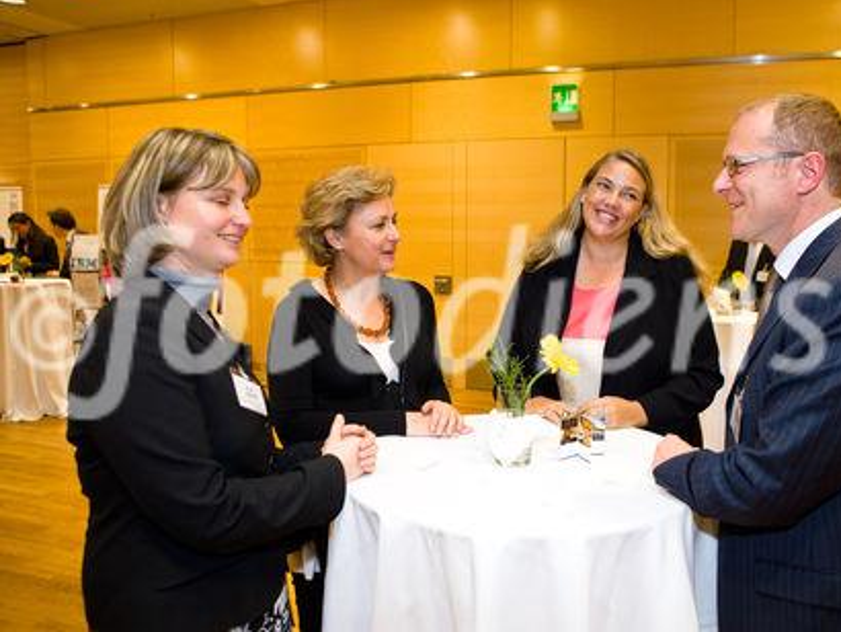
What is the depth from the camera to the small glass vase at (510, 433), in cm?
176.5
